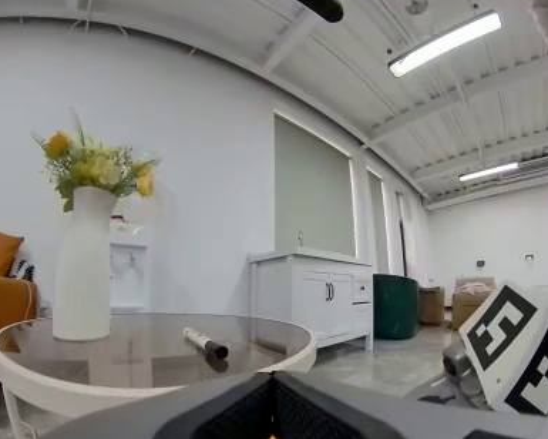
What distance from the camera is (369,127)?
10.380ft

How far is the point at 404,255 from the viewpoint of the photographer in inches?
149.67

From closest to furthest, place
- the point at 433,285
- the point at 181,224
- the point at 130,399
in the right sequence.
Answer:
1. the point at 130,399
2. the point at 181,224
3. the point at 433,285

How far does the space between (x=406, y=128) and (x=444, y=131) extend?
886mm

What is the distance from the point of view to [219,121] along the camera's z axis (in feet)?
6.134

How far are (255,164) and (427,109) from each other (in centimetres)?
249.7

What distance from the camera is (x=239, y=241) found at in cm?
165.2

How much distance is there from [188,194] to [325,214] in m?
1.594

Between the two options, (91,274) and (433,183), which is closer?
(91,274)

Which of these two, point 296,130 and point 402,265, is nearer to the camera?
point 296,130

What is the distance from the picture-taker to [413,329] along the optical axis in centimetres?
186.8

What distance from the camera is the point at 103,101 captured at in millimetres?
1300

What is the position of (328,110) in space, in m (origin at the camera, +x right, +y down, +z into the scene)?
(0.676, -1.397, 2.645)

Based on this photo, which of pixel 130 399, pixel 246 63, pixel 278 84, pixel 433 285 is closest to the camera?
pixel 130 399

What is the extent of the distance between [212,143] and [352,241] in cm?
205.2

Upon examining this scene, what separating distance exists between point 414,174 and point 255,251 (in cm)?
408.7

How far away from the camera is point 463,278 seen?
7.772 feet

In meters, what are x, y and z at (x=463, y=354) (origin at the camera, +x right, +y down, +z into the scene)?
(0.144, 0.093, 0.109)

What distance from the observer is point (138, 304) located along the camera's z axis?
0.870 meters

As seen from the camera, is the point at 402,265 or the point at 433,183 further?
the point at 433,183

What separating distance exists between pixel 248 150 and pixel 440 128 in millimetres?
3140

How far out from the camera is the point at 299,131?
2.669 metres

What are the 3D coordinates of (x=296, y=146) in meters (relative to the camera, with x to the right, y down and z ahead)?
(0.267, -0.871, 2.547)
